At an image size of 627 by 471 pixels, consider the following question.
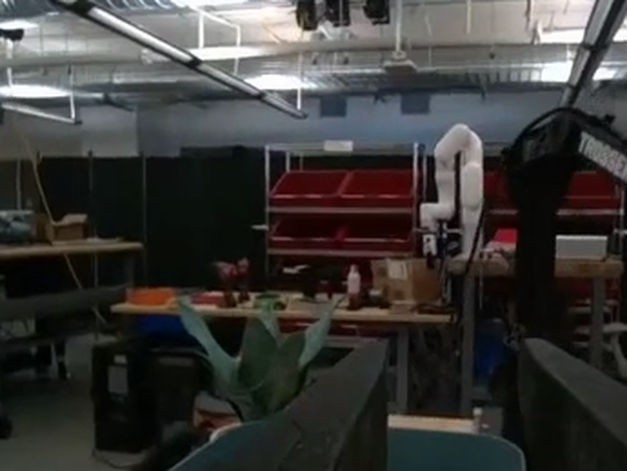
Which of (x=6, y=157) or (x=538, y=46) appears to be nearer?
(x=538, y=46)

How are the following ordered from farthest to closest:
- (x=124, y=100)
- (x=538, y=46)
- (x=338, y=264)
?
(x=124, y=100) → (x=538, y=46) → (x=338, y=264)

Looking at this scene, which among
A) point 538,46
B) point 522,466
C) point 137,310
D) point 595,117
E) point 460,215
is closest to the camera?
point 522,466

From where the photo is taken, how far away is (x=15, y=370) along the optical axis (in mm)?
4215

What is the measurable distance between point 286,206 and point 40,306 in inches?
64.24

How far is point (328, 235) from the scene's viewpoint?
400.3 cm

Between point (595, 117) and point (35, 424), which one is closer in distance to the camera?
point (595, 117)

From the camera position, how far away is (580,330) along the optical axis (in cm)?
272.5

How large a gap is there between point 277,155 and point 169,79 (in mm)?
1339

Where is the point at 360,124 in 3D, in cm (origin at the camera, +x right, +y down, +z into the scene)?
(43.5, -97.4, 525.3)

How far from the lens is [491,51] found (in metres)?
4.621

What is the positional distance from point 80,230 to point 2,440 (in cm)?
150.4

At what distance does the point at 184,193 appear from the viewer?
15.000 feet

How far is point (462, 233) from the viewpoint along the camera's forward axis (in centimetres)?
259.1

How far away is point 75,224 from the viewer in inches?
172.37

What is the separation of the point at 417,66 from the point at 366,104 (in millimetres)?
675

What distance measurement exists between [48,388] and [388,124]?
10.960 ft

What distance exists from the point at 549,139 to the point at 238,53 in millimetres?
4457

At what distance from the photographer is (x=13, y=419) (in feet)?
12.608

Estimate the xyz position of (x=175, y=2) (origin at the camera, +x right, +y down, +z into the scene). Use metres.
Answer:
(-0.867, -1.503, 4.088)

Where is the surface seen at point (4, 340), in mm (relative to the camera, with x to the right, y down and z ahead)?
(-1807, 635, 3793)

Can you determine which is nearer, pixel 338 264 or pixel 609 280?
pixel 609 280

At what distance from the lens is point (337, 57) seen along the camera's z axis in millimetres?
4944
